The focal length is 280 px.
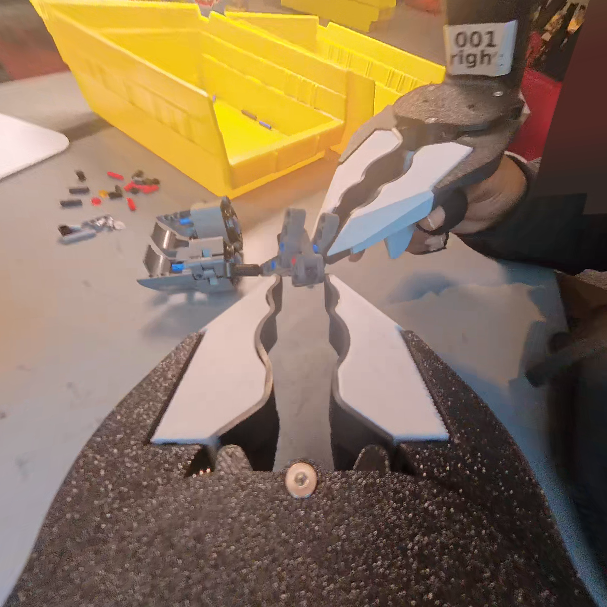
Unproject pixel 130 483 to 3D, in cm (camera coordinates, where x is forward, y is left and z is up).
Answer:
(5.5, 3.5, -3.6)

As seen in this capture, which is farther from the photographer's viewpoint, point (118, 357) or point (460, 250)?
point (460, 250)

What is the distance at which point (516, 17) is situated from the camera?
5.62 inches

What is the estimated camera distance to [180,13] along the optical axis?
0.399 metres

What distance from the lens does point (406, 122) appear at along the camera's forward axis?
0.180 meters

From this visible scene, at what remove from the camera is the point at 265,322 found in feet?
0.331

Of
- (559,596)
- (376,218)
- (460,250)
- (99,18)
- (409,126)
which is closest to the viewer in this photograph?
(559,596)

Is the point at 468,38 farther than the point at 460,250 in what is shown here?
No

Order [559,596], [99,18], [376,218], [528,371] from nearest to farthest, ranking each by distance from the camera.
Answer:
[559,596] → [376,218] → [528,371] → [99,18]

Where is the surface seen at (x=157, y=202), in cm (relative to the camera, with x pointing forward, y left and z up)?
(29.1, 15.2, 10.5)

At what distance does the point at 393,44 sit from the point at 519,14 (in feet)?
2.569

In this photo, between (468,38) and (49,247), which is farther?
(49,247)

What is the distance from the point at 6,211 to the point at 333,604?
14.29 inches

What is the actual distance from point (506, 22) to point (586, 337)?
22.3cm

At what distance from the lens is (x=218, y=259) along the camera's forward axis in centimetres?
19.5

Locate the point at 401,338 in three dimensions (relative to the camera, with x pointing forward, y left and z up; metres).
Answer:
(0.092, -0.033, -0.012)

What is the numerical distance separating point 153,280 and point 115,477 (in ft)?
0.546

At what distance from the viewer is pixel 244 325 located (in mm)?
98

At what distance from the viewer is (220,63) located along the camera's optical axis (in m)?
0.431

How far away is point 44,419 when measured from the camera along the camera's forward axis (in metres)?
0.160

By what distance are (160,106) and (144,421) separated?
317 millimetres

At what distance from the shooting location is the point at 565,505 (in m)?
0.172

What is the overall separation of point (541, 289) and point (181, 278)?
0.367 metres
